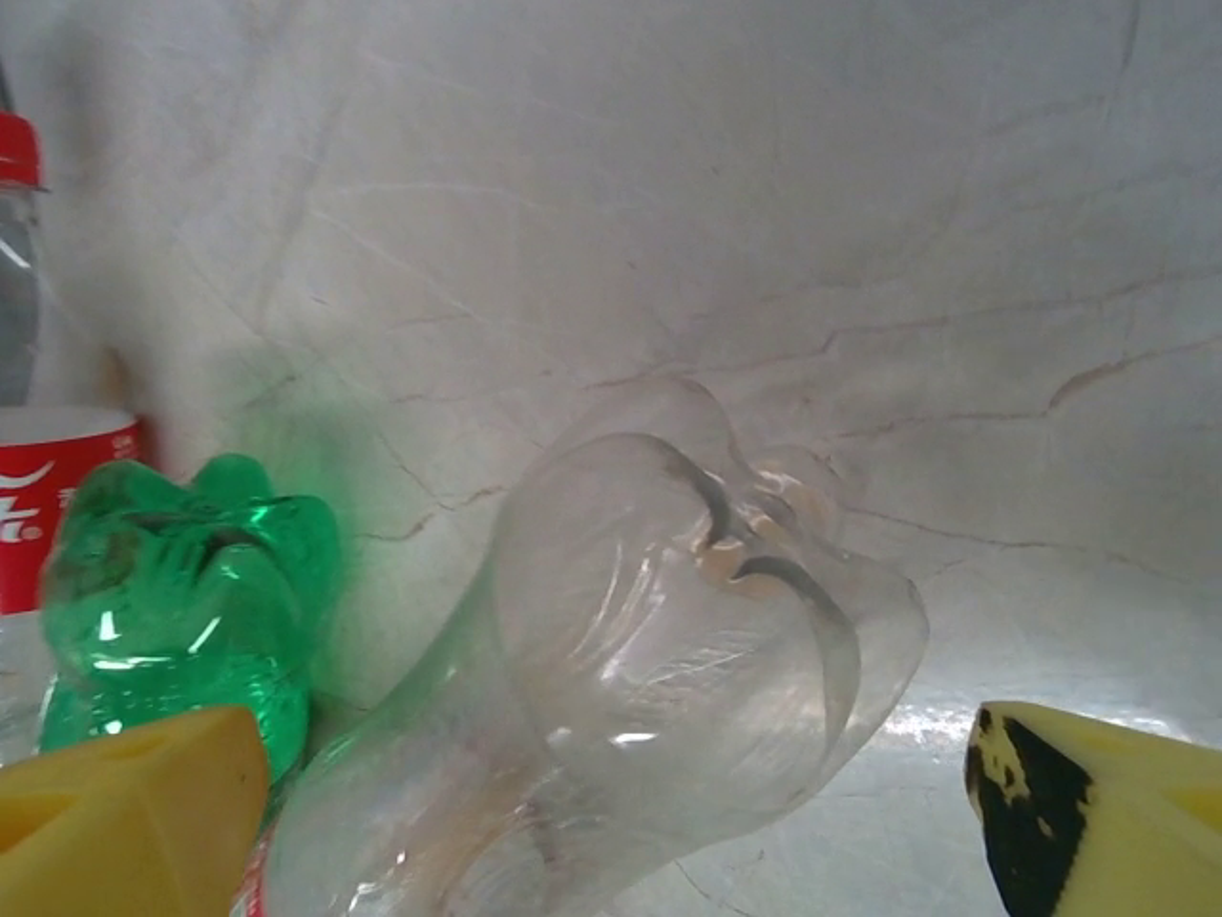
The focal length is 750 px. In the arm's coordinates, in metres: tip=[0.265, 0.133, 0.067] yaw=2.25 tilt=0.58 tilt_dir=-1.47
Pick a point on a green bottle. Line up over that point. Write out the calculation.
Green bottle: at (188, 597)
Spot straight below the gripper: (756, 604)
Gap right in the image ≈ -0.105 m
Gap up in the image ≈ -0.001 m
Image right, in the arm's axes = (cos(yaw), sin(yaw)) = (cos(2.25), sin(2.25)) = (-0.628, 0.778)
Image up, in the arm's axes = (-sin(yaw), cos(yaw)) = (-0.778, -0.628)
Move = gap right × image right + gap up × image up = -0.105 × (-0.628, 0.778) + (-0.001) × (-0.778, -0.628) = (0.067, -0.081) m
Goal = tip + move = (0.265, 0.133) + (0.067, -0.081) = (0.332, 0.052) m
Length of the move = √(0.067² + (-0.081)²) = 0.105 m
Lined up before moving (within 0.02 m)? 0.105 ≥ 0.02, so no
